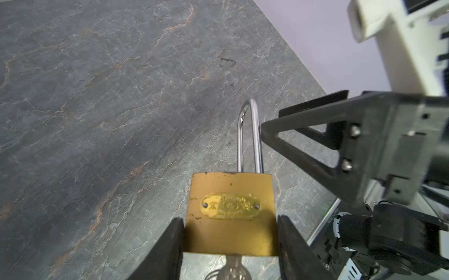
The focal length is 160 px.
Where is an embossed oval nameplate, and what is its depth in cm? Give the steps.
Position in the image: (231, 206)
Edge pixels: (199, 205), (261, 207)
Size in the image = √((261 - 199)² + (207 - 205)²) = 62 px
True size ≈ 3.4 cm
Depth = focal length × true size / size in the image = 160 × 3.4 / 62 = 8.8 cm
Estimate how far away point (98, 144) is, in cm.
27.4
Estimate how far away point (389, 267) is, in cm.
24.0
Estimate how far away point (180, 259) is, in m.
0.087
